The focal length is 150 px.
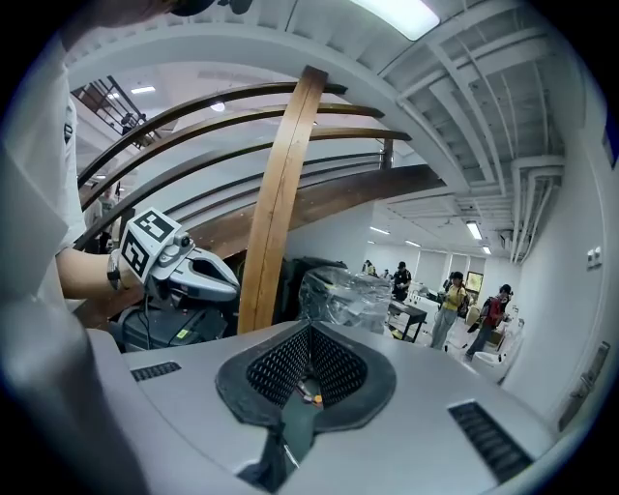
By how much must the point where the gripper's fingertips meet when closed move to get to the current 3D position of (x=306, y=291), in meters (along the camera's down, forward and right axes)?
(0.298, 1.041, -0.027)

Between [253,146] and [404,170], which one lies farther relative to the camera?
[404,170]

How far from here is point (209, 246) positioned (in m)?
0.63

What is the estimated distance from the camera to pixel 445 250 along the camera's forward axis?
4.27 m

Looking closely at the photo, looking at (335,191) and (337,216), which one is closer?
(335,191)

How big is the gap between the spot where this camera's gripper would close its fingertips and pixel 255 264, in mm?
516

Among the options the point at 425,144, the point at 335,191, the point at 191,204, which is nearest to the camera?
the point at 335,191

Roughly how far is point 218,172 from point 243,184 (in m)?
0.37

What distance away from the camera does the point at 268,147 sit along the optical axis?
0.62 metres

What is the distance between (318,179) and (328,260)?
1.33 meters

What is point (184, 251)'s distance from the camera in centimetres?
20.0

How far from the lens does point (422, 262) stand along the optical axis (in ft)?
16.44

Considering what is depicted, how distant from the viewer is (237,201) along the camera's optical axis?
5.959 ft

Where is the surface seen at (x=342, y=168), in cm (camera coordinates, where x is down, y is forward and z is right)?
(-138.4, 234.2, 56.6)

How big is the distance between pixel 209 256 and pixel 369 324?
1.13 m

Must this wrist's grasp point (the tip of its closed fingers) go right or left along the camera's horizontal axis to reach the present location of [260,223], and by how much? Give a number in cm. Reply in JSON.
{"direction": "left", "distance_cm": 19.3}

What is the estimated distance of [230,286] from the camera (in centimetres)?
21.4

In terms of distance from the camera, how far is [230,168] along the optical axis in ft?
5.47

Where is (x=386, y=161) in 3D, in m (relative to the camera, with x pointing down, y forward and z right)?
(-1.723, 2.493, 1.520)

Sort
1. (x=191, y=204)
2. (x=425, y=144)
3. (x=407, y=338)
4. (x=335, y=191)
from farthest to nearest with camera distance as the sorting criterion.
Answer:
(x=407, y=338) → (x=191, y=204) → (x=425, y=144) → (x=335, y=191)

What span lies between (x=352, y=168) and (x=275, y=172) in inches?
92.11

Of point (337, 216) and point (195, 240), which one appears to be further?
point (337, 216)

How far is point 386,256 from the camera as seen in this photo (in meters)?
4.69

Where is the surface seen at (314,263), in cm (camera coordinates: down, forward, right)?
(20.6, 191.7, 5.8)

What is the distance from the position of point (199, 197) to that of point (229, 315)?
59.62 inches

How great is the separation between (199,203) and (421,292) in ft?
22.25

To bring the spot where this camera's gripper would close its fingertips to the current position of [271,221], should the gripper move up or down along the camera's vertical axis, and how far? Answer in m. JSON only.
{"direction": "up", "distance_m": 0.159}
